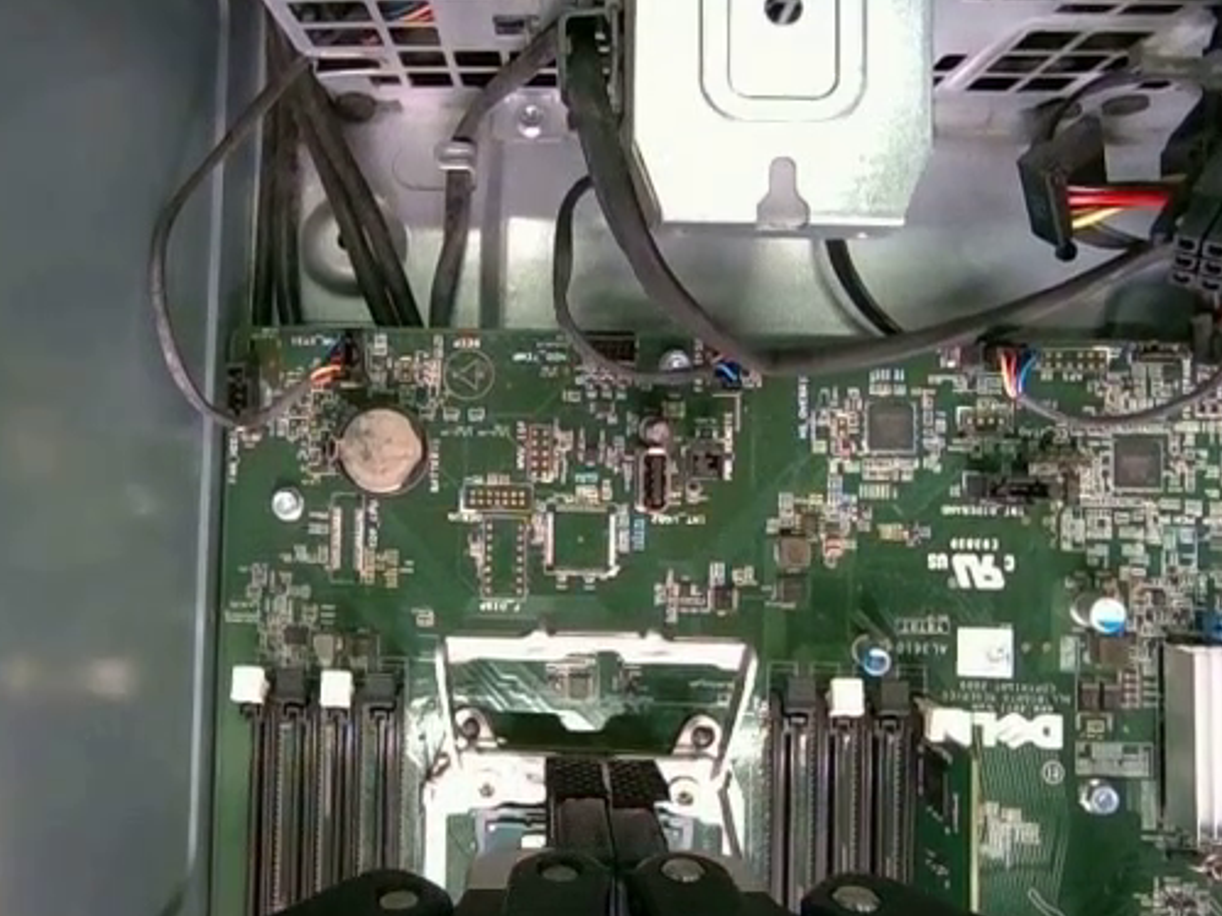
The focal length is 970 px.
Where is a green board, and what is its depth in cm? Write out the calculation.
Pixel: (836, 520)
Endpoints: (218, 628), (1160, 649)
Size in the image = √((1160 - 218)² + (649 - 628)²) = 942 px
Physical size ≈ 22.7 cm
Distance from the camera = focal length · physical size / size in the image = 970 · 22.7 / 942 = 23.4 cm
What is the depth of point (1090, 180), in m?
0.195
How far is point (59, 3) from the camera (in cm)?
16.3
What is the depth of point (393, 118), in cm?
26.1
